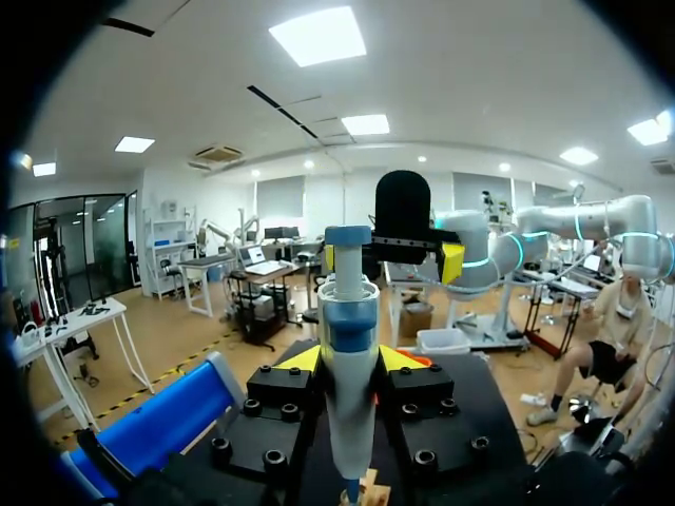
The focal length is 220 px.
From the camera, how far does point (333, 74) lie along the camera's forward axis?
4.960ft

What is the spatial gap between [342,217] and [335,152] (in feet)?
6.30

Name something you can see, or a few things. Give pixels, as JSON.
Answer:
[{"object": "pipette", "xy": [347, 349]}]

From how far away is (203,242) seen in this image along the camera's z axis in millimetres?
2413

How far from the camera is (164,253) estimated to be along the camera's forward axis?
3.27 meters

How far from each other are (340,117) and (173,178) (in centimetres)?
369.2

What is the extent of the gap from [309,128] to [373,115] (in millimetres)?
991

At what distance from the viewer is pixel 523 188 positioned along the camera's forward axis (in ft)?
13.89

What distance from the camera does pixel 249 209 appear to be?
5.89 metres

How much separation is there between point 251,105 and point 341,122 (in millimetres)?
1266

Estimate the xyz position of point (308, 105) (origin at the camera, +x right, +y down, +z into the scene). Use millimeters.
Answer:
(-467, -1846, 2116)

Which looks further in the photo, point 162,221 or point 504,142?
point 162,221

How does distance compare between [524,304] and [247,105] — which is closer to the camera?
[247,105]

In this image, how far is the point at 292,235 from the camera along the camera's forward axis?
18.612 ft

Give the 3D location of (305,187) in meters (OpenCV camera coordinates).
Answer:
(-1.111, -1.977, 5.477)

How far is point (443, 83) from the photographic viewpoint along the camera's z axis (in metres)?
1.50

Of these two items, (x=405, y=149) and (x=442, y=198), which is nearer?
(x=405, y=149)

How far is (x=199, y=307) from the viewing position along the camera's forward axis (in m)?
2.91
